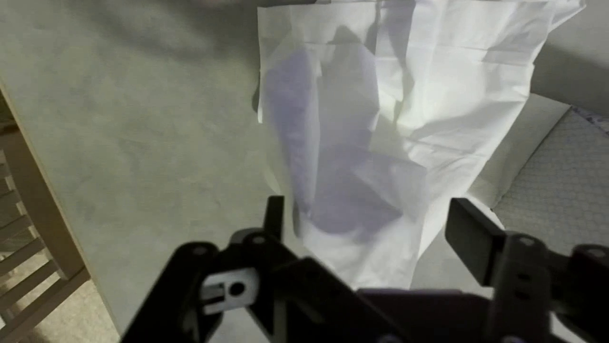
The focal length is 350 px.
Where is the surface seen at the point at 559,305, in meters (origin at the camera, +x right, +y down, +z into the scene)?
(0.085, 0.044, 0.116)

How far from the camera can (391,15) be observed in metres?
0.260

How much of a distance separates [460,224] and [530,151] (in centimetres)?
20.0

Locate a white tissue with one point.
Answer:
(352, 185)

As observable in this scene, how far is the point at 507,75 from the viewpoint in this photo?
0.242 meters

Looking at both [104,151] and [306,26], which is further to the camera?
[104,151]

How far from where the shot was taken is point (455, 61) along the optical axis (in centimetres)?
24.9

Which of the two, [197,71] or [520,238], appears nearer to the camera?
[520,238]

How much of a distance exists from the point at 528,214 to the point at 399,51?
0.168 m

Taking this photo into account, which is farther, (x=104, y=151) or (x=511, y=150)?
(x=104, y=151)

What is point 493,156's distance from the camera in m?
0.303

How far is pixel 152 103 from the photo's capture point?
1.144 feet

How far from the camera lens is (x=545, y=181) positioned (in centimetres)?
27.5

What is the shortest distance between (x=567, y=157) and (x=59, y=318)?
227.4 centimetres

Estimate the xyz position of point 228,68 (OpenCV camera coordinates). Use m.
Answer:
(-0.070, -0.096, 0.320)

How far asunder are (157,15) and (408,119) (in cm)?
23.6

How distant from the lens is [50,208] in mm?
785

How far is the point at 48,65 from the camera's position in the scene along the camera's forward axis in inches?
13.77
